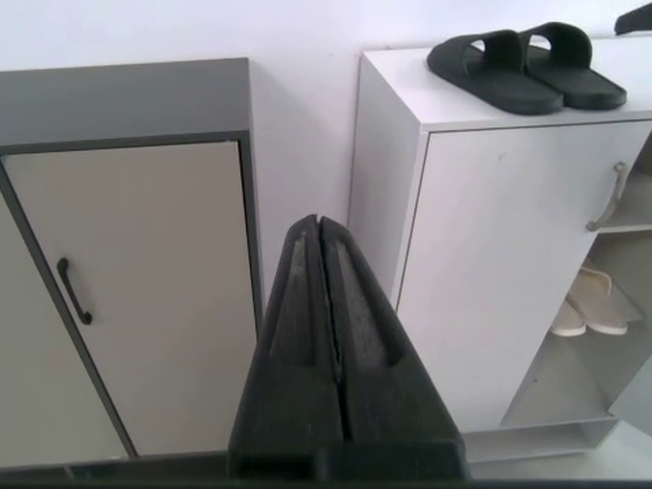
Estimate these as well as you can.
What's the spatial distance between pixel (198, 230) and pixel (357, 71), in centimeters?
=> Measured point to point, pixel (198, 230) and pixel (357, 71) are 41.3 cm apart.
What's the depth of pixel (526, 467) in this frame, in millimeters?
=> Pixel (526, 467) appears at a camera distance of 1055 mm.
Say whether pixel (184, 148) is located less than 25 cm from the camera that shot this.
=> No.
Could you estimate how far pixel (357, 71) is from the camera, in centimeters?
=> Pixel (357, 71) sits 76.1 cm from the camera.
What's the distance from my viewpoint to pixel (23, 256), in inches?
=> The range from the camera to pixel (23, 256) is 20.8 in.
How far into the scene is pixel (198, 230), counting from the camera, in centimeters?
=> Seen from the camera, pixel (198, 230) lies at a depth of 54.5 cm.
